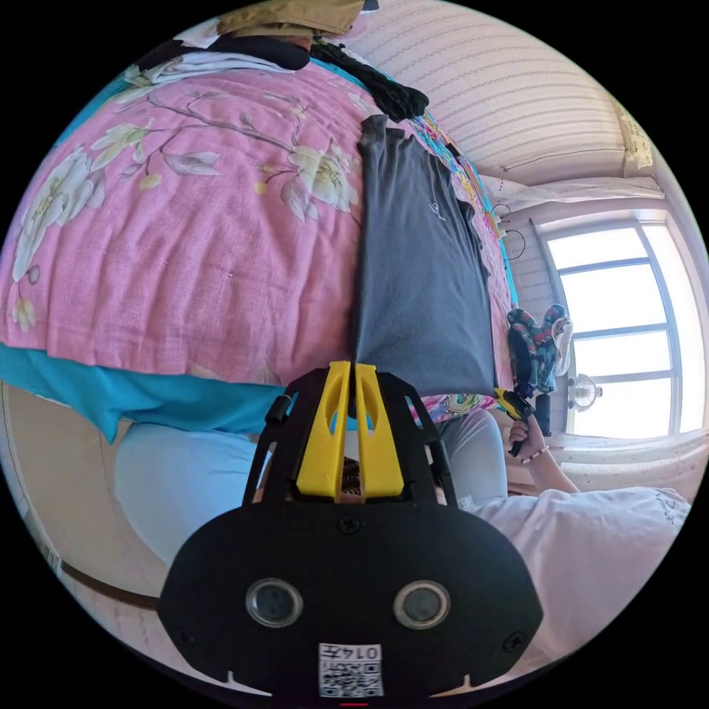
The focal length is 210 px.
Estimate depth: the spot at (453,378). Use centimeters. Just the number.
35.1
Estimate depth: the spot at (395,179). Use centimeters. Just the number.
30.9
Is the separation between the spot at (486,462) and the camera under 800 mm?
Yes.
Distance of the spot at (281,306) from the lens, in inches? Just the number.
6.5
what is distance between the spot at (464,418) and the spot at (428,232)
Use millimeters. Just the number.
603
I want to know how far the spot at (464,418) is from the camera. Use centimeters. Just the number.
66.6
